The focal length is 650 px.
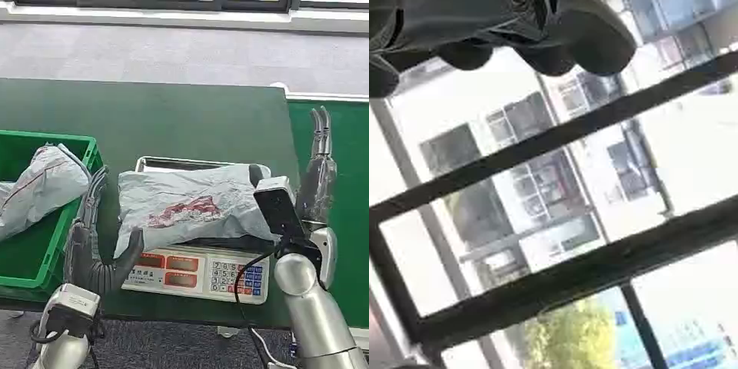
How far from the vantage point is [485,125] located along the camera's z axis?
8.938ft

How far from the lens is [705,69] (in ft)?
8.608

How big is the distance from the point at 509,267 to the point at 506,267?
13 mm

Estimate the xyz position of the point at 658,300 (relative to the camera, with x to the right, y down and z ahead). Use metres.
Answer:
(0.429, 0.493, 2.758)

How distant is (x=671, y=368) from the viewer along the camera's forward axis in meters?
2.771

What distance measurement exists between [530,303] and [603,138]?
769mm

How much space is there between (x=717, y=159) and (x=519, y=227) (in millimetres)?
848

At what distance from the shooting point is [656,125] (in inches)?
105.34

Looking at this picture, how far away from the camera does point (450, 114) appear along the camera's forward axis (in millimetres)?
2733

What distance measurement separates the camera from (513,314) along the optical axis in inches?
109.64

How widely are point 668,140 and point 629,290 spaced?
2.131 ft

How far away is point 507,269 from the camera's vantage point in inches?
109.64

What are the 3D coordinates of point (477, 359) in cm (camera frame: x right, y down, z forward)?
(-35.1, 79.9, 288.1)

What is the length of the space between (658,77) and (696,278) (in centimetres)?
84.0

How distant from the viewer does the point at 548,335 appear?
9.311 ft

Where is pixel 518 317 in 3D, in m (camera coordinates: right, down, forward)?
(-0.160, 0.580, 2.784)

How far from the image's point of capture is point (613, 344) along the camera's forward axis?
2.807m

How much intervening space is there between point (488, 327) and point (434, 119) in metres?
0.941
